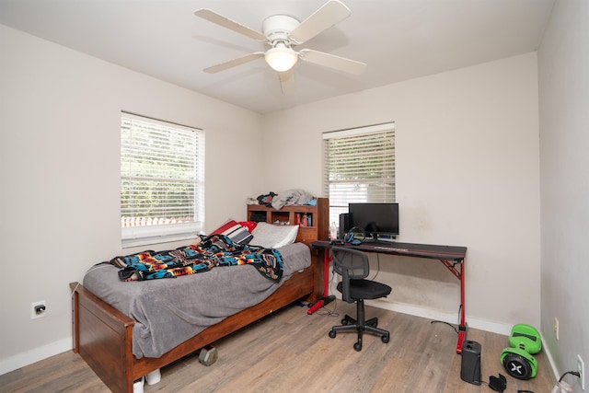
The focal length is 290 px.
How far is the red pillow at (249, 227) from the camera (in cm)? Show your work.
Endpoints: (239, 221), (252, 231)
True size ≈ 21.7 cm
Size in the image = √((252 - 239)² + (231 - 221)²) = 16 px
Distance from the camera = focal length · true size / size in the image = 290 · 21.7 / 16 = 393.3 cm
